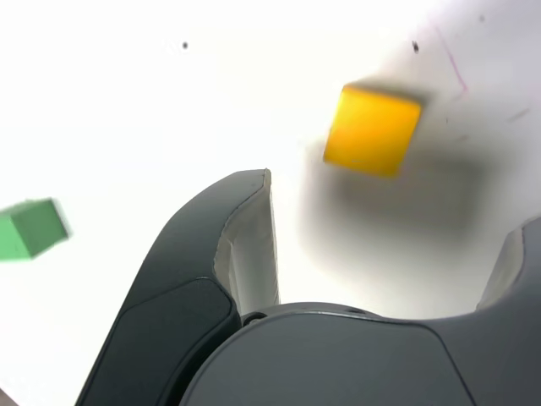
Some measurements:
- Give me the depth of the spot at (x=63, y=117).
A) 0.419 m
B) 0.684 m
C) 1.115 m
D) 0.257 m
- D
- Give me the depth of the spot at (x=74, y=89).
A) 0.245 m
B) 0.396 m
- A
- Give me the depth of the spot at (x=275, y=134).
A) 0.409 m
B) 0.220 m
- B
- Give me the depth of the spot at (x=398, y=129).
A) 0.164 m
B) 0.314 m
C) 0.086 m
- A
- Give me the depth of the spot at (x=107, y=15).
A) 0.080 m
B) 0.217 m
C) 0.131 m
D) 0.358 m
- B
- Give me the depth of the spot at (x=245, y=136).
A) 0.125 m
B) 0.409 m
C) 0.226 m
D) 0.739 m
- C
